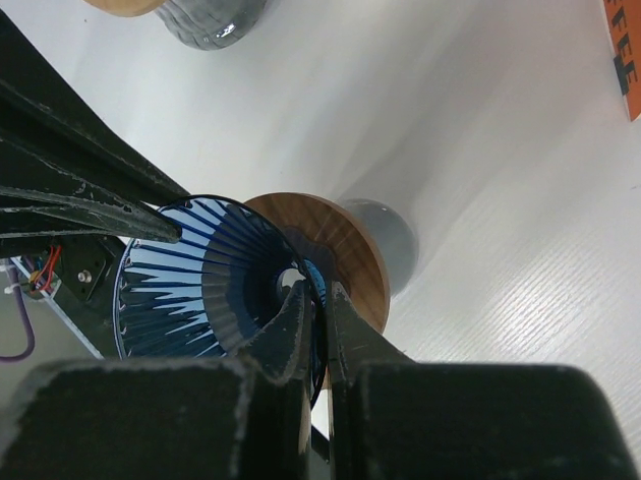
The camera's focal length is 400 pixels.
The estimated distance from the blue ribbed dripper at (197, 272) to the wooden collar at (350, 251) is 7 centimetres.
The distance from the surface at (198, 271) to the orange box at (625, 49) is 27 centimetres.
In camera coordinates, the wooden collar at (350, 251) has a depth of 18 centimetres.
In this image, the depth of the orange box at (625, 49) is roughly 23 centimetres.
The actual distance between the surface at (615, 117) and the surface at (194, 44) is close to 32 centimetres.
